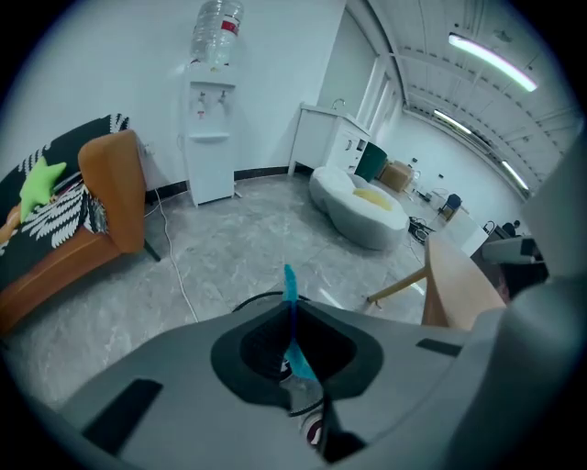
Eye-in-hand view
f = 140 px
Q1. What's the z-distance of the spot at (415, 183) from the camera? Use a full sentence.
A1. The depth of the spot at (415, 183) is 153.0 in.

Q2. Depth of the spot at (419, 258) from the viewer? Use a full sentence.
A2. The estimated depth of the spot at (419, 258) from the camera is 38.5 in.

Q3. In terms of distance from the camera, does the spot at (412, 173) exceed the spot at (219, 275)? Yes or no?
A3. Yes

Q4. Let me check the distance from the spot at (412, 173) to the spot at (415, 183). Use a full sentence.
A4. A string stretched from the spot at (412, 173) to the spot at (415, 183) would measure 77.6 in.

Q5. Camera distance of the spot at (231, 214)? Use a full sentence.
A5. Measured from the camera, the spot at (231, 214) is 32.8 in away.

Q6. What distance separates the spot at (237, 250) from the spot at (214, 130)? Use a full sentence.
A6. Between the spot at (237, 250) and the spot at (214, 130), the distance is 26.5 in.

